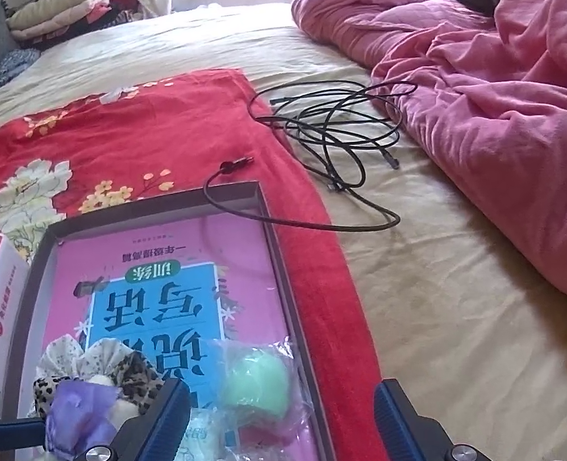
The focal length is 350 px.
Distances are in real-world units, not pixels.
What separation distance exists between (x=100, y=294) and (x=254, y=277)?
0.139 metres

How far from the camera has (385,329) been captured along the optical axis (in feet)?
0.840

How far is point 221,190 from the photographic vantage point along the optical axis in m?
0.332

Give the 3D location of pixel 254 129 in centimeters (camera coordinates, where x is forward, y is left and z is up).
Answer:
(48.3, 4.0, 14.3)

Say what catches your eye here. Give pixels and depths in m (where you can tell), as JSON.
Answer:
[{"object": "black cable", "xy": [332, 132]}, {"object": "pink quilt", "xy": [547, 91], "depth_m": 0.263}]

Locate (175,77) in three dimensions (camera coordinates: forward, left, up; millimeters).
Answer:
(642, 213, 318)

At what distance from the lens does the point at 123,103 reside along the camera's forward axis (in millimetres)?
554

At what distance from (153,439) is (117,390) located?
3.82 inches

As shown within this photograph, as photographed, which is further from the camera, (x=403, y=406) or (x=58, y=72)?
(x=58, y=72)

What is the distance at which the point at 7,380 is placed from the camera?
0.184 metres

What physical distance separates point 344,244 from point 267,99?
363 millimetres

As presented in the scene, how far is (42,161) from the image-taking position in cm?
45.8

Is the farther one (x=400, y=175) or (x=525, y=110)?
(x=400, y=175)

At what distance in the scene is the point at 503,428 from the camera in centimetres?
19.2

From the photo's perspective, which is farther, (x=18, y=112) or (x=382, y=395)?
(x=18, y=112)

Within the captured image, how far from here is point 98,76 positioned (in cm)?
77.3

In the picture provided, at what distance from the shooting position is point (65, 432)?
12.8 centimetres

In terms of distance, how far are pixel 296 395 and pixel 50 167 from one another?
1.587ft
